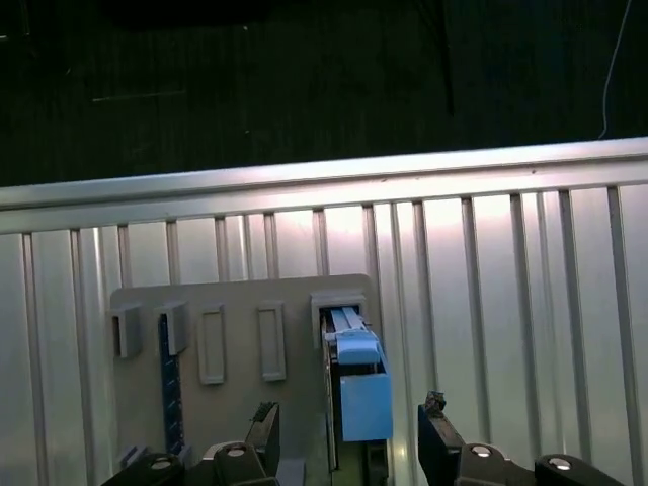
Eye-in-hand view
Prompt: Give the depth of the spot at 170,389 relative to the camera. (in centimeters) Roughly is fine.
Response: 29

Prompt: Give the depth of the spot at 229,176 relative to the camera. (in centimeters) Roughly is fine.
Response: 32

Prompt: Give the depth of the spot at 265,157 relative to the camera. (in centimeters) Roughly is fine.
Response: 113

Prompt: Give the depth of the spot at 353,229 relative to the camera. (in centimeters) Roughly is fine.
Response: 32

